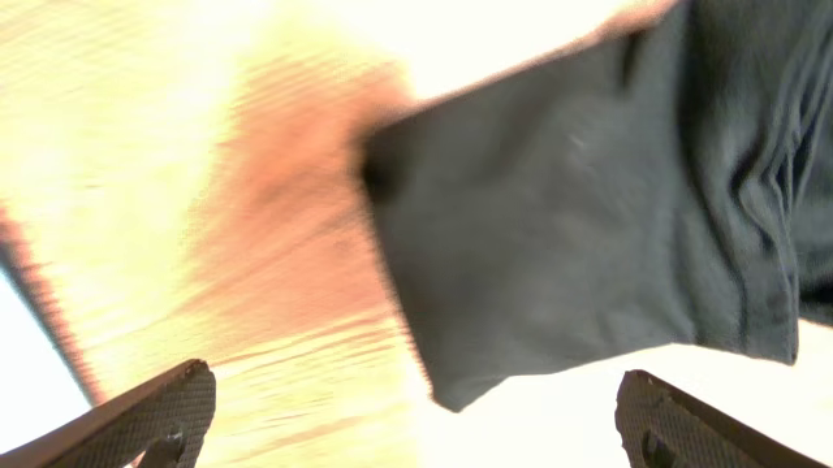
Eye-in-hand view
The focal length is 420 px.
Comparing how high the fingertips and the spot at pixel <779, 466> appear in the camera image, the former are higher.
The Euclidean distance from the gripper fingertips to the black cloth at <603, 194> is 18cm.
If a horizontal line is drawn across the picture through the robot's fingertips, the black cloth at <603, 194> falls above it.
